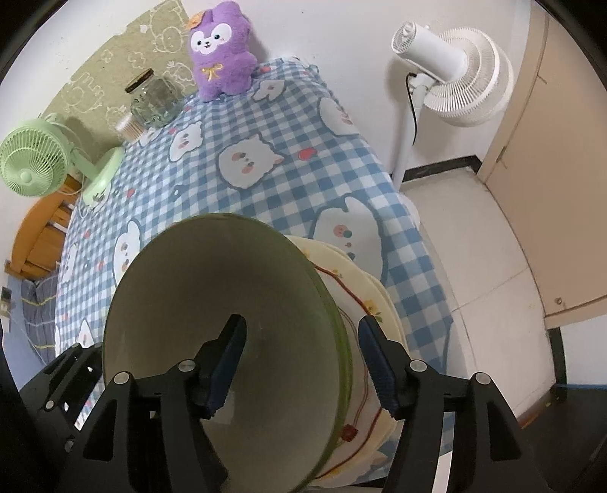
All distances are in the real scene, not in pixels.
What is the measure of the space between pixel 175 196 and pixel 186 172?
1.66 inches

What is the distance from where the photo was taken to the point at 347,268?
154 mm

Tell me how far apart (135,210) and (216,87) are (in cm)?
27.8

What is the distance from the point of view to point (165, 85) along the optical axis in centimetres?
33.0

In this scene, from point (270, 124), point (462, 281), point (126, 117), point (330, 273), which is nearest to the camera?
point (330, 273)

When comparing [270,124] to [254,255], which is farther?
[270,124]

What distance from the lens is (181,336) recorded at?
0.12 metres

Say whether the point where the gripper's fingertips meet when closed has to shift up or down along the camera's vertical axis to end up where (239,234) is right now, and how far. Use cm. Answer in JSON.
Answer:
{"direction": "up", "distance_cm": 4.8}

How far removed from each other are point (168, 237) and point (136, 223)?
0.910ft

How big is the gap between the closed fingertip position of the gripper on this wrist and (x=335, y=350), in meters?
0.07

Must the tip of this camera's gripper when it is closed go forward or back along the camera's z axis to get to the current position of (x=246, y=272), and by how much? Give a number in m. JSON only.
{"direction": "back", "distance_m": 0.020}

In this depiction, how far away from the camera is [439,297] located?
176 mm

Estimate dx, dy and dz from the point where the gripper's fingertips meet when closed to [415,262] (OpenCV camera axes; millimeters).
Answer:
(101, -34, 62)

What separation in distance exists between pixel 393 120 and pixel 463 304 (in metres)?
0.77

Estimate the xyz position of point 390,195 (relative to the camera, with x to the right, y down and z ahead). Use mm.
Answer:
(90, -66, 219)

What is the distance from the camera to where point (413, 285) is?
185 mm

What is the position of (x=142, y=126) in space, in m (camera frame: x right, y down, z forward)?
(-0.384, -0.325, 0.395)

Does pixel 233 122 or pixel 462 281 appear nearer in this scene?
pixel 233 122

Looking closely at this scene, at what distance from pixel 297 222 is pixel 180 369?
18.3 centimetres

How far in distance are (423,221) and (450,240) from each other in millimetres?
155

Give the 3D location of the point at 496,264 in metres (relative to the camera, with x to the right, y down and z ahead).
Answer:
(0.894, 0.015, 0.799)

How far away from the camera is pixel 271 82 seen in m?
0.34

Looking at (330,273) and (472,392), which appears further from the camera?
(330,273)

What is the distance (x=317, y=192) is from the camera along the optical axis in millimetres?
237

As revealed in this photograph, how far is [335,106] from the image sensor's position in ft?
0.92

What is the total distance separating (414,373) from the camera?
0.07m

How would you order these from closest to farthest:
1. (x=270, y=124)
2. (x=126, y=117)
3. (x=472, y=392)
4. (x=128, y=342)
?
(x=472, y=392)
(x=128, y=342)
(x=270, y=124)
(x=126, y=117)
